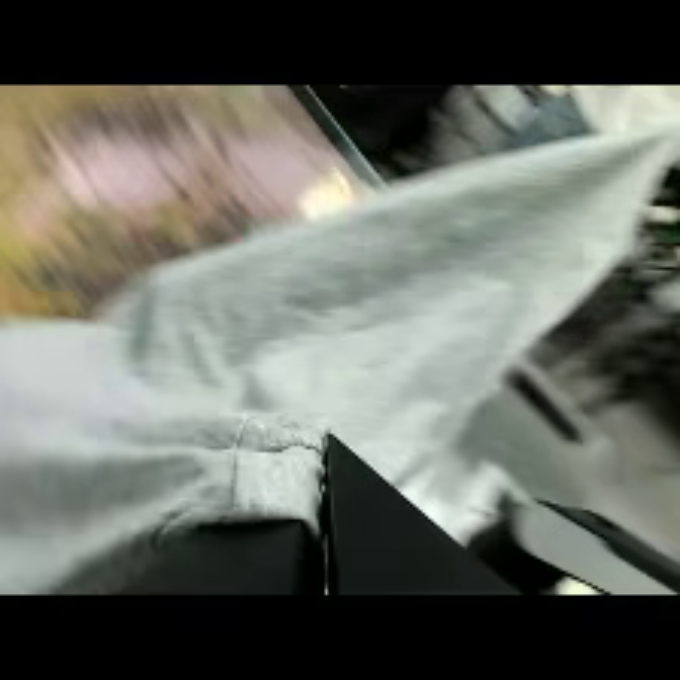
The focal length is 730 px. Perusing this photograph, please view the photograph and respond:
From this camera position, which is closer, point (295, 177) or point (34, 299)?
point (34, 299)

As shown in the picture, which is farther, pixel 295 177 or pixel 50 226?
pixel 295 177

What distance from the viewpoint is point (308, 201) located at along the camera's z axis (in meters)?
1.031

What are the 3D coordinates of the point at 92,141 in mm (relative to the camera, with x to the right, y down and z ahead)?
(-240, -226, 781)

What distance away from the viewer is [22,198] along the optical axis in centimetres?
68.6

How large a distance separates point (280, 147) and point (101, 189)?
36.9 centimetres

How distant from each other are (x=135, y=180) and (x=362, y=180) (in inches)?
18.71

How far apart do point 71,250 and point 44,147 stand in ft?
0.384

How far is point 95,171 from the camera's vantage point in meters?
0.765

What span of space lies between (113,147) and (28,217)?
0.166m

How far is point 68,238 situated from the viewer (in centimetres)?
70.1

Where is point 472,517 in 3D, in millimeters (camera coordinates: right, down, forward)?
(191, 204, 897)

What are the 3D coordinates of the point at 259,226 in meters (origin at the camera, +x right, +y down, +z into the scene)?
(-0.073, -0.160, 0.930)

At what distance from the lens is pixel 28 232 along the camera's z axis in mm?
672

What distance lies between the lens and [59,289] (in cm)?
67.0

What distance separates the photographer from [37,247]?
0.674 m

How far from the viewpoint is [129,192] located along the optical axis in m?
0.787

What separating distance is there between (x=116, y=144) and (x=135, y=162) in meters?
0.027

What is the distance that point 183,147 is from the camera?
35.04 inches

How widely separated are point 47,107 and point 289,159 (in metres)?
0.385

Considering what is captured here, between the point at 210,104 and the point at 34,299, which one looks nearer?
the point at 34,299
